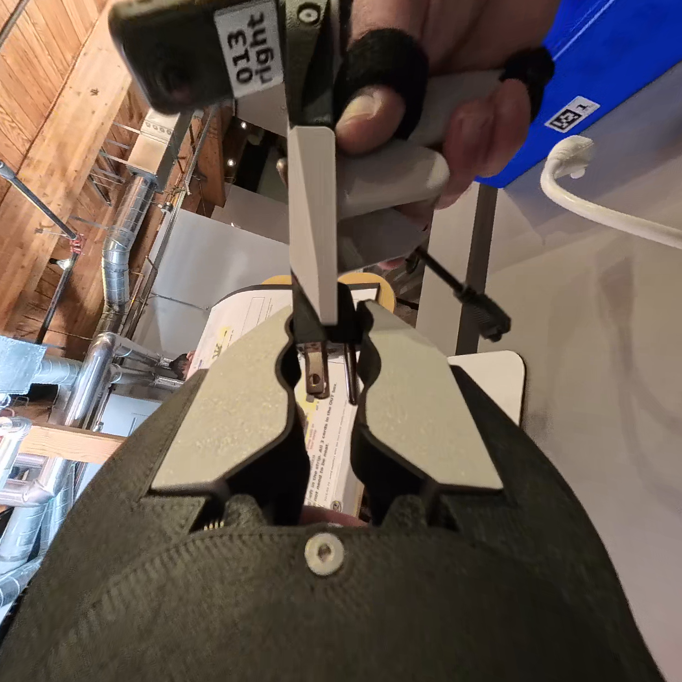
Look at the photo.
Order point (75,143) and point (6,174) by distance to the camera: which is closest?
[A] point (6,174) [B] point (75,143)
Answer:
A
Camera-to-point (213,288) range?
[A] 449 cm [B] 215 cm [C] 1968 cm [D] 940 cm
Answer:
A
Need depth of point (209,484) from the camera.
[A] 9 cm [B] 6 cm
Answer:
B
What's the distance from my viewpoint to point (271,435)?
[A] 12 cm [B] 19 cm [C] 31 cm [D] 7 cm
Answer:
D
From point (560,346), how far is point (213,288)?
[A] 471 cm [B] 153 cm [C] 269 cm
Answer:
A
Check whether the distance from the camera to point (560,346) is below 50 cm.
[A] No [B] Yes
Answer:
B
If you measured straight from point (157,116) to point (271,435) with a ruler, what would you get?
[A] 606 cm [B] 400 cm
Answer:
B
